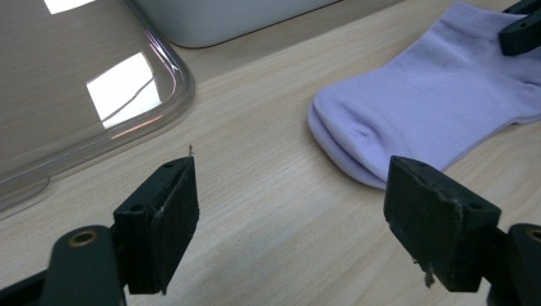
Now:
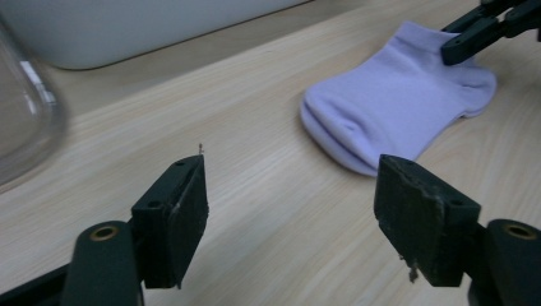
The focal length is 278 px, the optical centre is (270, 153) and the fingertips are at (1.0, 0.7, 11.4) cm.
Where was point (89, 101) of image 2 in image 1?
[206, 72]
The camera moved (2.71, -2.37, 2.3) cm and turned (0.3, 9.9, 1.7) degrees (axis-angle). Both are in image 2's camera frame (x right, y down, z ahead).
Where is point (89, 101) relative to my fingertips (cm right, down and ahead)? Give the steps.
Same point in image 1: (206, 72)
Lens distortion: small
Corrected for the turn = (206, 72) rotated by (-0.3, -9.9, -1.7) degrees = (150, 72)
Parallax in x = 150 − 89 = 61 px
Pixels from centre = 150 − 270 = -120 px
Depth = (focal length × move right − pixels from centre × move ahead) / parallax = (278 × 2.71 − (-120) × 2.3) / 61 = (753.38 − (-276)) / 61 = 1029.38 / 61 = 16.9 cm
Right of the camera = (x − centre x) × depth / focal length = (89 − 270) × 16.9 / 278 = -11.0 cm
Down from the camera = (y − centre y) × depth / focal length = (101 − 153) × 16.9 / 278 = -3.2 cm
From the fingertips = (right, down, depth) − fingertips = (-11.0, -3.2, 16.9) − (1.0, 0.7, 11.4) = (-12.0, -3.9, 5.5) cm
Is that point where the fingertips would close? no
